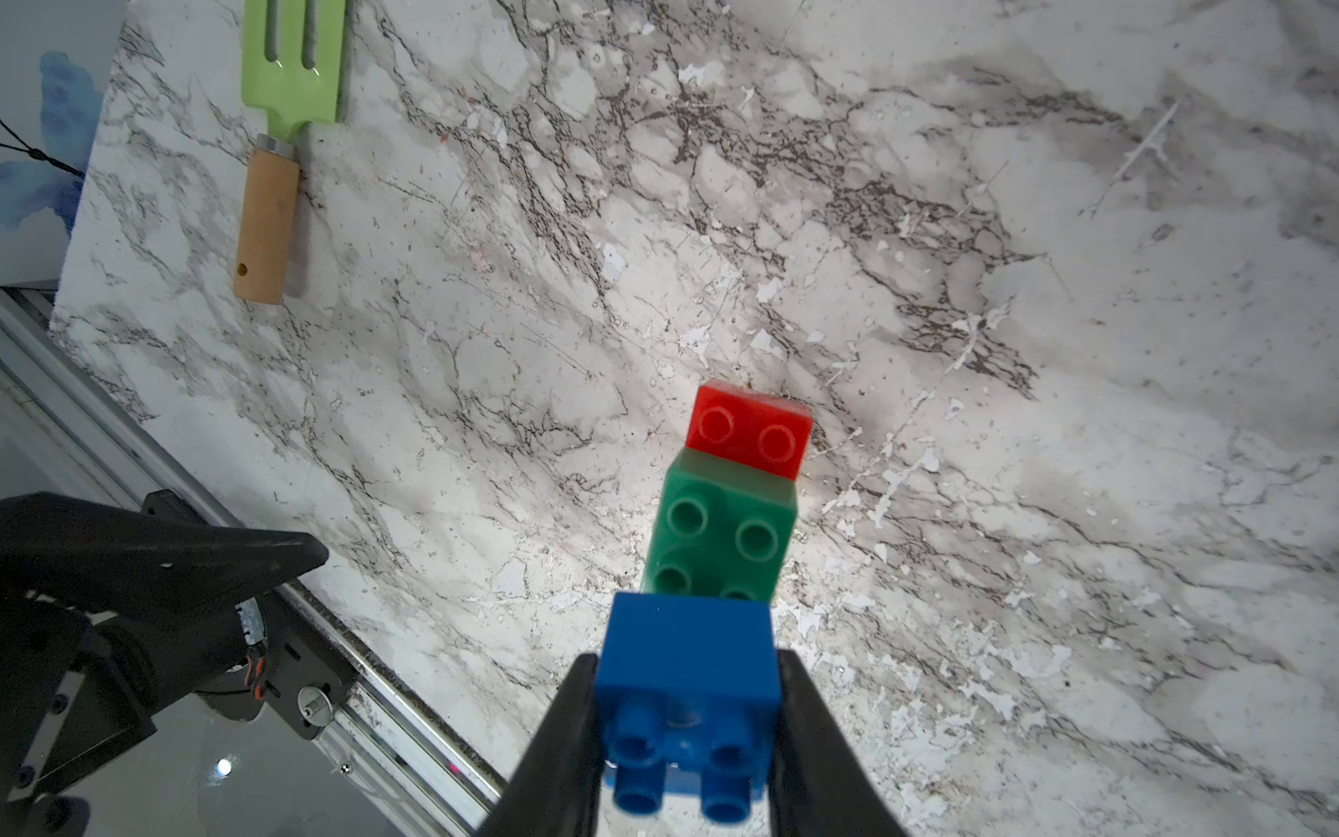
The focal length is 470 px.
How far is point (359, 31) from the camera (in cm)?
26.0
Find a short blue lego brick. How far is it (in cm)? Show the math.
Location: (685, 675)
Edges: (595, 696), (777, 716)
Apparent span = √((777 - 595)² + (716 - 696)²) = 183 px
True span ≈ 3.1 cm
Distance = focal length × true span / apparent span = 470 × 3.1 / 183 = 8.0 cm
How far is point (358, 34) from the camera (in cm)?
26.0
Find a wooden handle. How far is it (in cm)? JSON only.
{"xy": [272, 172], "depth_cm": 26.7}
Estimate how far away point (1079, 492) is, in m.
0.210
